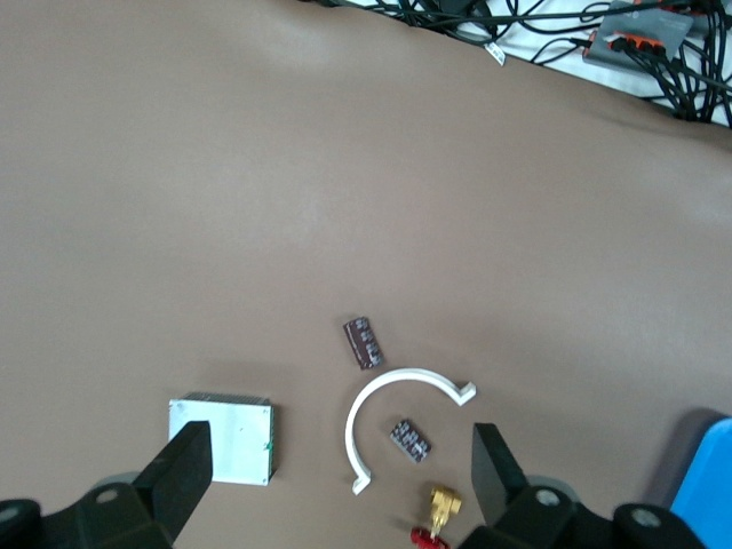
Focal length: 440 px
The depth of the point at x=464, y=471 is 56.4 centimetres.
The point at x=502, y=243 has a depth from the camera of 55.3 centimetres.
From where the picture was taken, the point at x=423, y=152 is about 55.8 centimetres away.
